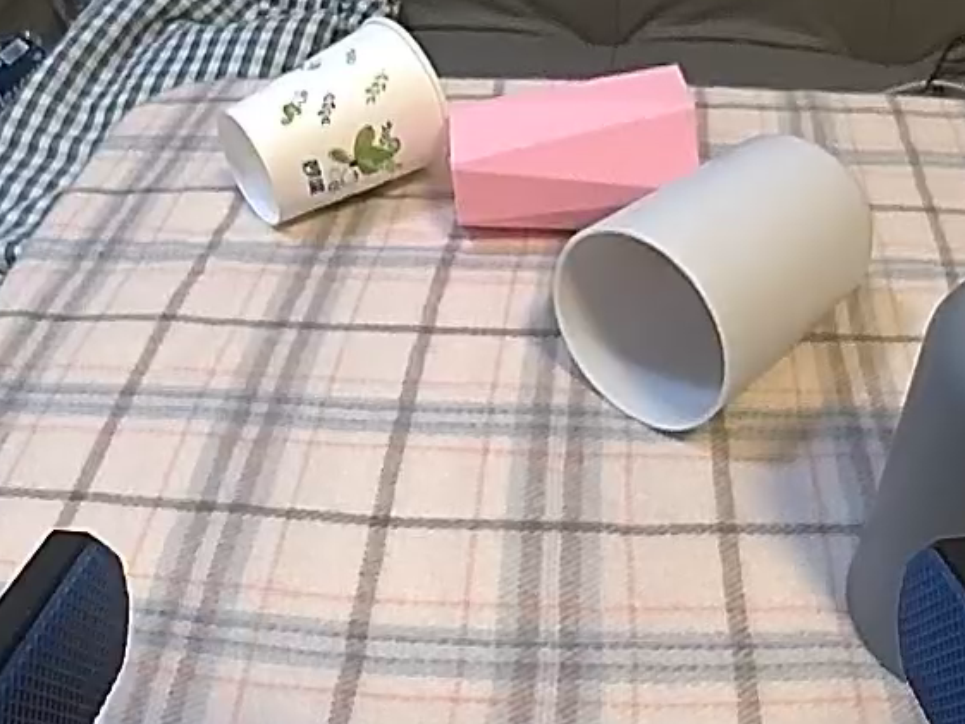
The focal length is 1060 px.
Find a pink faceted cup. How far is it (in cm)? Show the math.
Pixel: (565, 153)
Edges: (449, 172), (699, 138)
Apparent span = √((699 - 449)² + (172 - 138)²) = 252 px
Physical span ≈ 9.7 cm
Distance from the camera = focal length × physical span / apparent span = 1060 × 9.7 / 252 = 40.8 cm
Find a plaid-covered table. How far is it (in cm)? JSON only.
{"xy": [379, 540], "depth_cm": 30.3}
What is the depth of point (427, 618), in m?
0.281
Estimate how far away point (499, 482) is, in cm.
32.4
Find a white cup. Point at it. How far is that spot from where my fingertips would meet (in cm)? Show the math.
Where the fingertips would meet: at (506, 531), depth ≈ 13.1 cm
White cup: at (714, 276), depth ≈ 30.7 cm
Forward = object depth - fingertip depth = 30.7 - 13.1 = 17.6 cm
Right of the fingertips ≈ 6.1 cm
Down from the fingertips ≈ -2.9 cm
Total distance = √(forward² + right² + down²) = √(17.6² + 6.1² + (-2.9)²) = 18.9 cm
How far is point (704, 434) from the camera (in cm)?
34.0
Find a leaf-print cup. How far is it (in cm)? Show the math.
Pixel: (336, 143)
Edges: (302, 66), (368, 190)
Apparent span = √((368 - 302)² + (190 - 66)²) = 140 px
Physical span ≈ 5.8 cm
Distance from the camera = focal length × physical span / apparent span = 1060 × 5.8 / 140 = 43.9 cm
